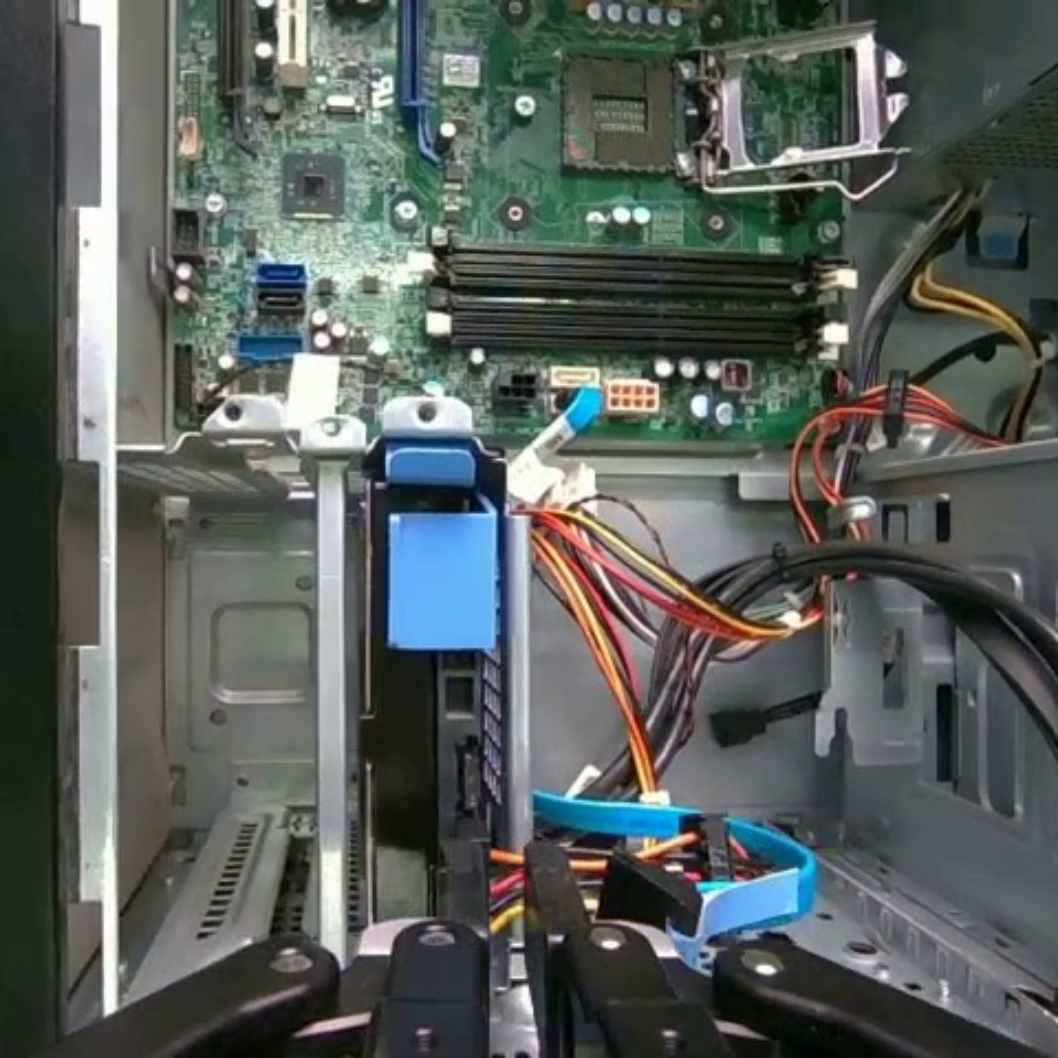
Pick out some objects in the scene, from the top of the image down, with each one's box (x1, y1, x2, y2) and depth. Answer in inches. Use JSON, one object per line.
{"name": "green motherboard", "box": [168, 0, 842, 445], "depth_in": 12.2}
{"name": "metal CPU socket bracket", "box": [677, 22, 908, 201], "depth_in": 12.3}
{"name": "black RAM slot", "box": [439, 240, 813, 278], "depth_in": 12.0}
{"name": "black RAM slot", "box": [441, 253, 813, 284], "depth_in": 12.1}
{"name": "colored wire bundle", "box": [908, 262, 1045, 443], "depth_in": 11.6}
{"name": "black RAM slot", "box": [443, 267, 800, 302], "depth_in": 12.1}
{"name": "black RAM slot", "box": [454, 313, 805, 346], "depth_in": 11.9}
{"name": "black RAM slot", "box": [452, 322, 800, 353], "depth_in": 12.0}
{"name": "black RAM slot", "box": [450, 324, 800, 359], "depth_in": 12.0}
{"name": "colored wire bundle", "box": [789, 386, 1001, 542], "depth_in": 11.3}
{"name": "colored wire bundle", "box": [533, 509, 791, 641], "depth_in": 10.3}

